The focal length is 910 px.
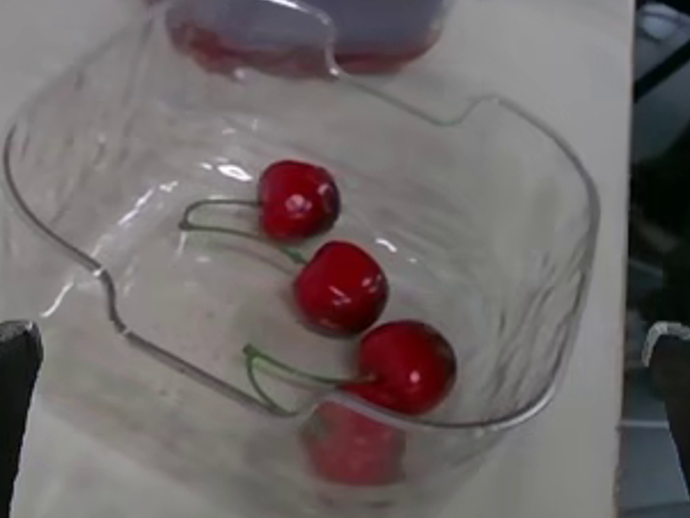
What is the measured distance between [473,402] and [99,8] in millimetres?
236

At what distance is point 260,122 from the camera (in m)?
0.37

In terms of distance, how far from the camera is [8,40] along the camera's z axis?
0.36 metres

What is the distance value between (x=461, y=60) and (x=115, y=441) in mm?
287

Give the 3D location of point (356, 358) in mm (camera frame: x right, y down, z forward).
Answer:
(4, 34, 301)

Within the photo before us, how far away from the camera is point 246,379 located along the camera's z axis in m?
0.28

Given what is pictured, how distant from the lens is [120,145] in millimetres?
328

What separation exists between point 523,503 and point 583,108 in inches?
9.77

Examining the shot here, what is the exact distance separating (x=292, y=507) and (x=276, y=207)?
0.11 metres

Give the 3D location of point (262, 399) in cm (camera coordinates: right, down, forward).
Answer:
(-2.5, 4.4, 27.5)

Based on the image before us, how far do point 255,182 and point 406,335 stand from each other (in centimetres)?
9.7

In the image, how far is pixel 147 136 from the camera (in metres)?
0.34

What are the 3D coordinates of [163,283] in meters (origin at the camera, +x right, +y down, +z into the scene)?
(-0.060, 0.009, 0.296)

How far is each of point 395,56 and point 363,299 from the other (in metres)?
0.17

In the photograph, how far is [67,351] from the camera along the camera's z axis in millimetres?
263

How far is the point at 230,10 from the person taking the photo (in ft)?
1.24

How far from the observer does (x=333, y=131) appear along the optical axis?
1.248 feet

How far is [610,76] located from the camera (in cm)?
50.9
